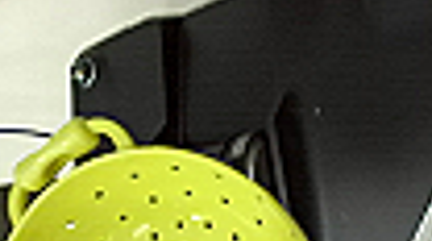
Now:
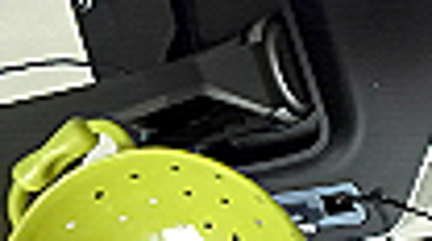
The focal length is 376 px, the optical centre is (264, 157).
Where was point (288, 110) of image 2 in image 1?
hidden
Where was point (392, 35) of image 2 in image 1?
[365, 173]
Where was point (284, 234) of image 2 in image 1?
moved
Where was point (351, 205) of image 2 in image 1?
out of view
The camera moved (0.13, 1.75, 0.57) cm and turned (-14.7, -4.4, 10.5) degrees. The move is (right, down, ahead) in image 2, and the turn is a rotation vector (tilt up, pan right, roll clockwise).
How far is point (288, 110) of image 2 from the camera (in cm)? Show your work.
In image 1: hidden, so can't triangulate
Depth by eye: about 40.3 cm
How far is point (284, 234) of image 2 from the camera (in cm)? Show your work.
In image 1: it moved, so can't triangulate
Depth by eye: about 14.3 cm
